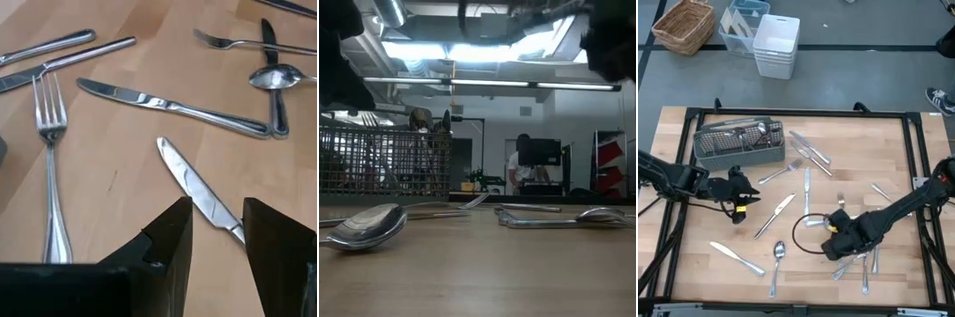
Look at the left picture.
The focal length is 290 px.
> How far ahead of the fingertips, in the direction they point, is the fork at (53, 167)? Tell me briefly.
The fork at (53, 167) is 14.1 cm ahead.
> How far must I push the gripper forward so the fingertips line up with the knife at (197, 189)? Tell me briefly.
Approx. 13.5 cm.
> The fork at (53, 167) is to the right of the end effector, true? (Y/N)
N
